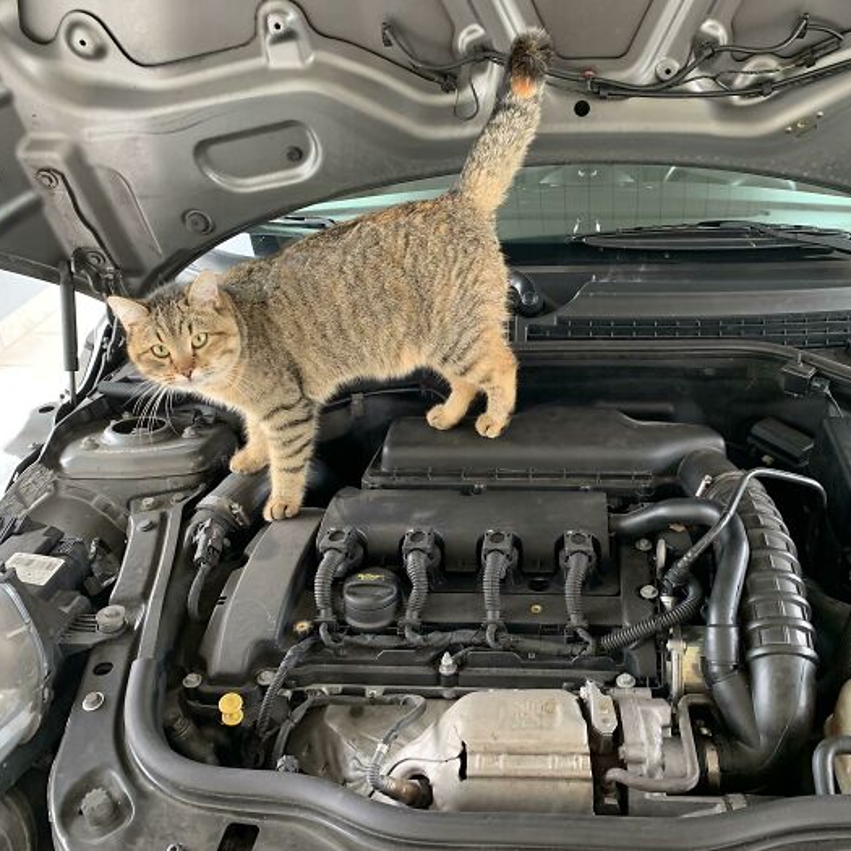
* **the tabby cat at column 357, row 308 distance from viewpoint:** 112.8 centimeters
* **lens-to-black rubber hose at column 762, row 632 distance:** 86.5 centimeters
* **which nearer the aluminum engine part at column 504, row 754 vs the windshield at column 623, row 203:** The aluminum engine part
